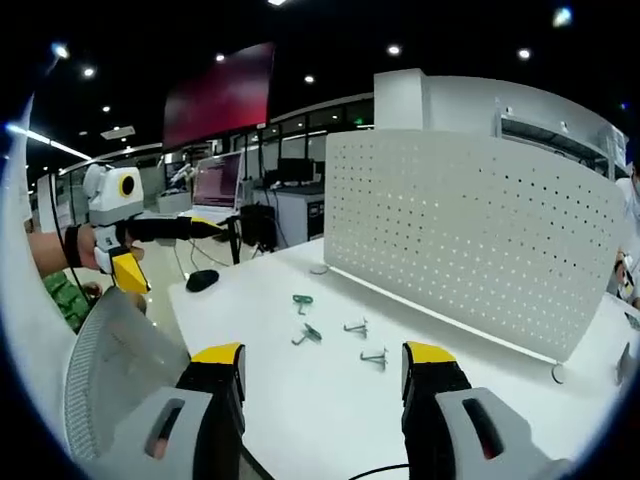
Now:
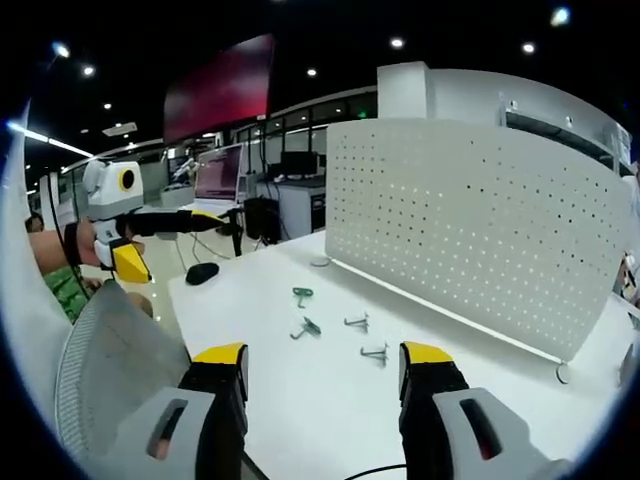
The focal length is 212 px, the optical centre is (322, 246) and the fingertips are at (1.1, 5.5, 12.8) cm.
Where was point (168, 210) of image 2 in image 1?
[167, 216]
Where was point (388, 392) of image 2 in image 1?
[388, 395]
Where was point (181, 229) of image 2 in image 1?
[180, 236]
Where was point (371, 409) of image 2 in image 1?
[372, 411]
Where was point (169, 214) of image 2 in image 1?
[168, 220]
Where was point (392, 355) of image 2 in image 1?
[392, 358]
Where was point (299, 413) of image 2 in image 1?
[301, 417]
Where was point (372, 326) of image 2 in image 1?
[371, 331]
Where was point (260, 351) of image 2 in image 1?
[262, 357]
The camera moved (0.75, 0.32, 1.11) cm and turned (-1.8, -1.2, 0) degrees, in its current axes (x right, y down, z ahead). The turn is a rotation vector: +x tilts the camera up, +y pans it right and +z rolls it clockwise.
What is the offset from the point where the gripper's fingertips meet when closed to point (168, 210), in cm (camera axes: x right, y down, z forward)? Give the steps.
Same point in image 1: (167, 216)
Lens distortion: too large to triangulate
Depth by eye ≈ 22.8 cm
Right of the camera ≈ -20.9 cm
Down from the camera ≈ -5.0 cm
From the fingertips = (right, down, depth) - fingertips = (-20.9, -5.0, 22.8) - (1.1, 5.5, 12.8) = (-22.0, -10.5, 10.0) cm
Would closing now pinch that exact spot? no
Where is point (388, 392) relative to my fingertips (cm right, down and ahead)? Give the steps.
Same point in image 1: (388, 395)
Lens distortion: too large to triangulate
Depth by eye ≈ 22.6 cm
Right of the camera ≈ 8.9 cm
Down from the camera ≈ 19.7 cm
From the fingertips = (right, down, depth) - fingertips = (8.9, 19.7, 22.6) - (1.1, 5.5, 12.8) = (7.8, 14.2, 9.8) cm
Would closing now pinch that exact spot? no
